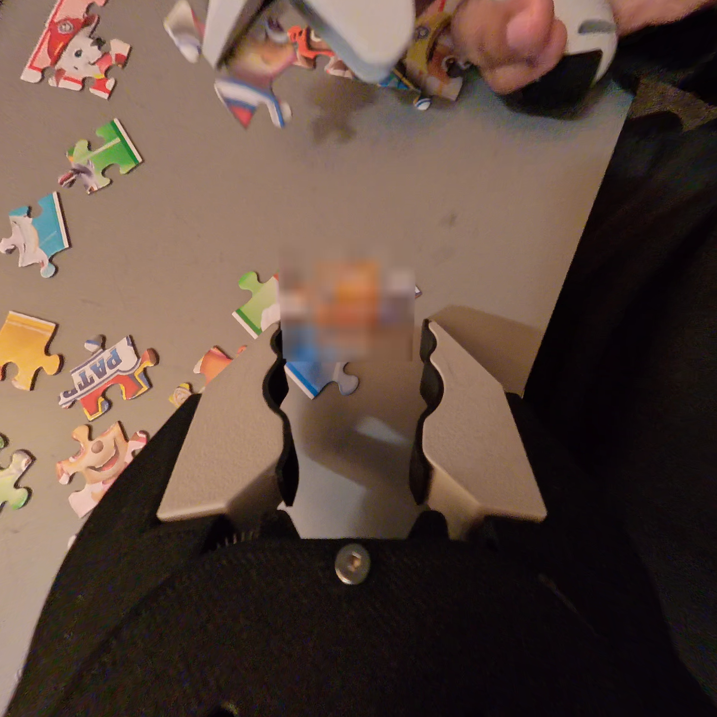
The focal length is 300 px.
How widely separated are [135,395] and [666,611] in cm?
25.7

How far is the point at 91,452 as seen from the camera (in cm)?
15.8

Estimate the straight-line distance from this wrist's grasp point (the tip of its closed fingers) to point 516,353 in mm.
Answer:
78

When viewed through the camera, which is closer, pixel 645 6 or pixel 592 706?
pixel 592 706

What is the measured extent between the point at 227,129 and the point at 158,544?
21.3 centimetres

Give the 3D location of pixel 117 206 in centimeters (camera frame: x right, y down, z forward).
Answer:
(-14.2, -9.0, 17.7)

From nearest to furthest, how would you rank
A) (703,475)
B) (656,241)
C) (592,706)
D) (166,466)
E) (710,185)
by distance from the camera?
(592,706) < (166,466) < (703,475) < (656,241) < (710,185)

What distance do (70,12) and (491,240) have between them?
1.023 ft

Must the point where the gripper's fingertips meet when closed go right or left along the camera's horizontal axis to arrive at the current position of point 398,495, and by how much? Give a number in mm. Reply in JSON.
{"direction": "right", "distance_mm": 19}

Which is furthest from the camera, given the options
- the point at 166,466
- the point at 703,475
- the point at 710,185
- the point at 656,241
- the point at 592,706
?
the point at 710,185

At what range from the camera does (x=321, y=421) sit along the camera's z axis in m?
0.151

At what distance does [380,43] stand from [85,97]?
0.202 m

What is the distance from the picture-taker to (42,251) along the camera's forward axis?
6.93 inches

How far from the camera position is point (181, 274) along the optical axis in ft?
0.551

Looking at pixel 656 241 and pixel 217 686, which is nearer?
pixel 217 686

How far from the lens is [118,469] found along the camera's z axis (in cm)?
15.6

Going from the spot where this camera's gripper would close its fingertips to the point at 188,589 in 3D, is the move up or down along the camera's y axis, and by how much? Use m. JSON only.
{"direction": "down", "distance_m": 0.050}

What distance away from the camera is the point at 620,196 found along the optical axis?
7.83 inches

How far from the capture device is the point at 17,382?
0.167 meters

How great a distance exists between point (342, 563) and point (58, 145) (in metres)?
0.282

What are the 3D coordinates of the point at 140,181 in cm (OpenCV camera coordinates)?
(-12.9, -10.5, 17.8)

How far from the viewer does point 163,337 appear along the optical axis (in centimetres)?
16.4

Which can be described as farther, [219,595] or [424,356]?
[424,356]

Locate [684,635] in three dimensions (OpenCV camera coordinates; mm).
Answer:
(127, 108, 117)

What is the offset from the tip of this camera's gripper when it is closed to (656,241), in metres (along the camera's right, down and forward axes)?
(0.157, -0.047, 0.005)

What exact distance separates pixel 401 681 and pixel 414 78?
0.241m

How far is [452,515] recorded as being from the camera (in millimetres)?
68
